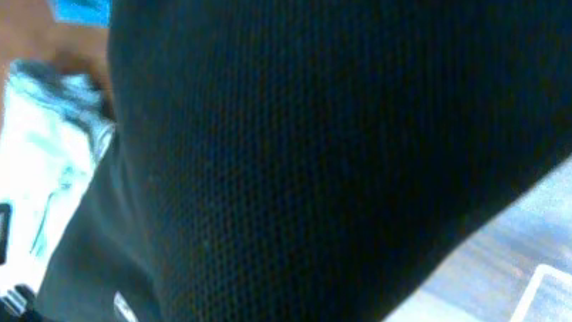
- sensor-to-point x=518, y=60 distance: 6.8 cm.
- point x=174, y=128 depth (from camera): 7.1 cm.
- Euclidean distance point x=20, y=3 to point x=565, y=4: 70.0 cm.
